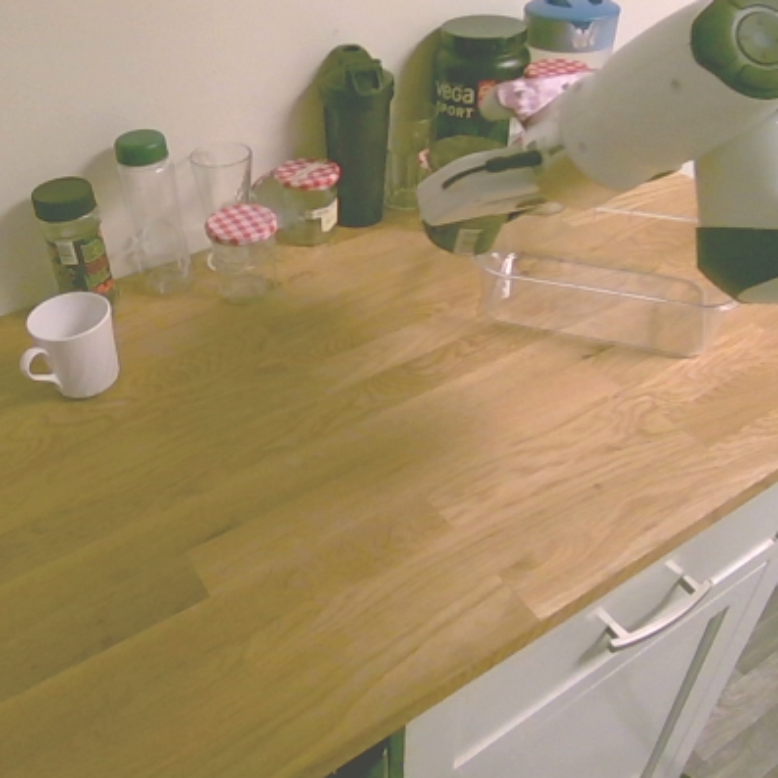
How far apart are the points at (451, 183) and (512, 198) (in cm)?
6.9
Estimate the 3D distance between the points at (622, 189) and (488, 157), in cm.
9.7
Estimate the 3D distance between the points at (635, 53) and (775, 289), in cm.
17.7
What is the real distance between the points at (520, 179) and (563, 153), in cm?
4.2
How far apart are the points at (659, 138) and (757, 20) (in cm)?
7.9
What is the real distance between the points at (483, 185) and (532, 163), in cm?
3.9
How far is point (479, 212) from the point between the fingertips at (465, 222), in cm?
13.4
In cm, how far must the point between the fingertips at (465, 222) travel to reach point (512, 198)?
14.3
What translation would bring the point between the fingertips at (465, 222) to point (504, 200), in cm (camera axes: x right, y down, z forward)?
0.0, 0.4, -14.6
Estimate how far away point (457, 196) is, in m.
0.59
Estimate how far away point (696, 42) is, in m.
0.44
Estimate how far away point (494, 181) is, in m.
0.58
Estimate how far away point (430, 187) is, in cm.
61.8
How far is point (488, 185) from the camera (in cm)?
57.5
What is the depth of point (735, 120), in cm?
45.0
